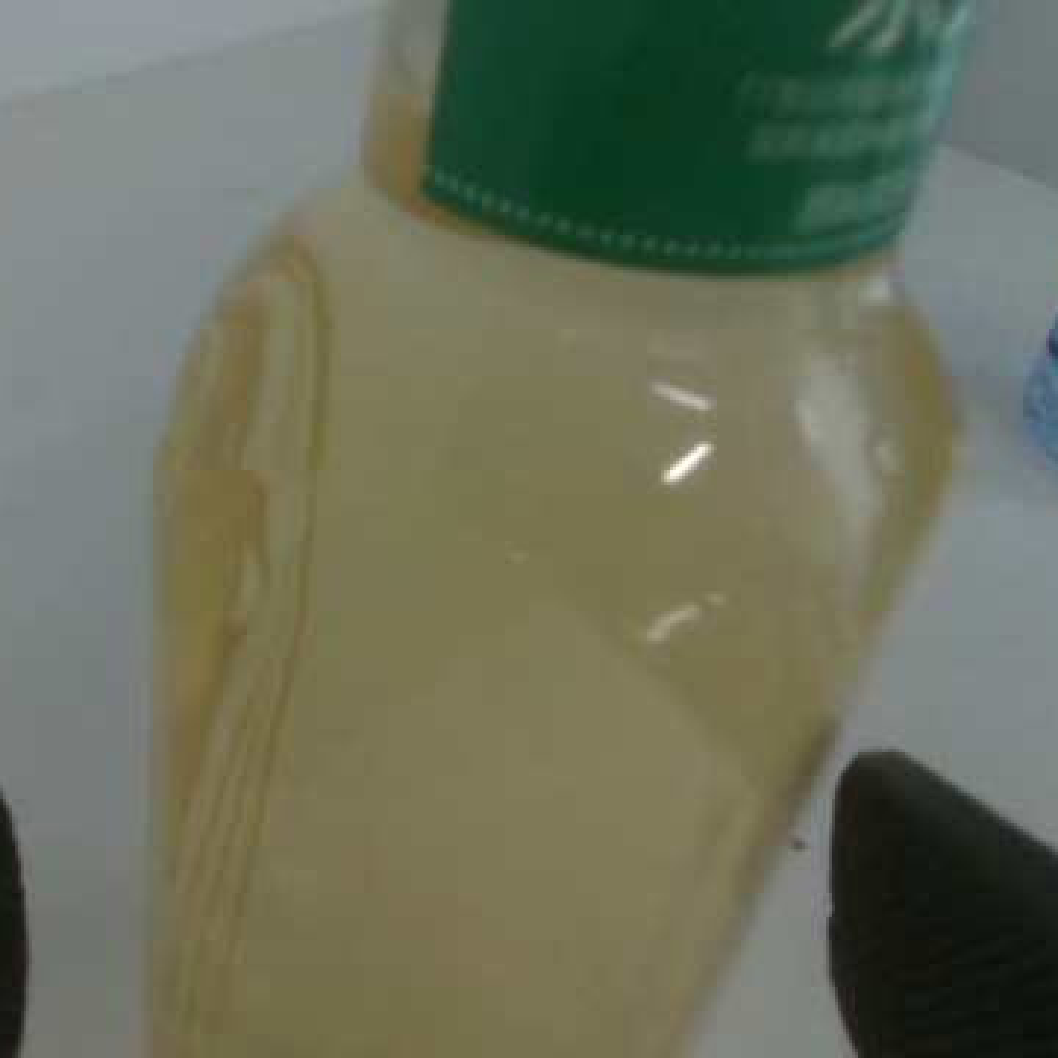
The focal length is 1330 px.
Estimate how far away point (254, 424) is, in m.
0.344
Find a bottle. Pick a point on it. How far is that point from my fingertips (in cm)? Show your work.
Where the fingertips would meet: at (432, 875), depth ≈ 11.9 cm
Bottle: at (501, 601), depth ≈ 30.1 cm
Forward = object depth - fingertip depth = 30.1 - 11.9 = 18.2 cm
Right of the fingertips ≈ 2.2 cm
Down from the fingertips ≈ -1.5 cm
Straight-line distance = √(forward² + right² + down²) = √(18.2² + 2.2² + (-1.5)²) = 18.4 cm
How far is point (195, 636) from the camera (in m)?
0.277
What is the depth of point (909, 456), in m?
0.367
